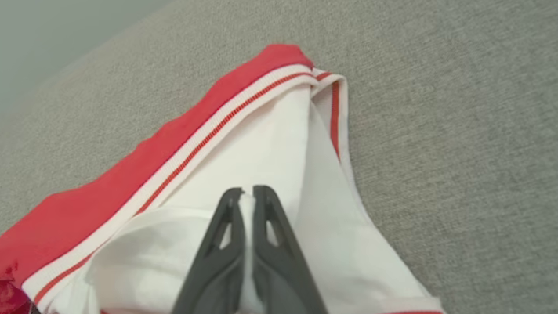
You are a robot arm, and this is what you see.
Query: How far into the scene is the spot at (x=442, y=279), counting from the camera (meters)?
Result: 0.129
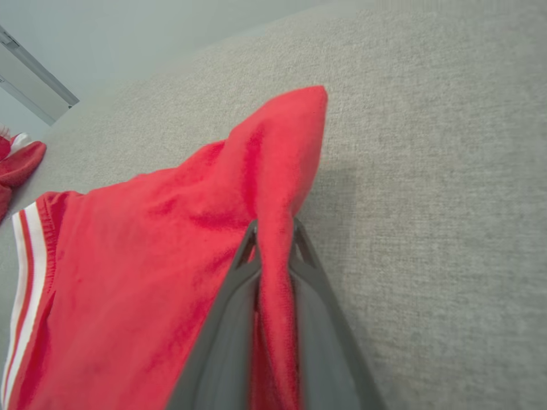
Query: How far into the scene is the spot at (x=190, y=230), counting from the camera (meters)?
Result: 0.146
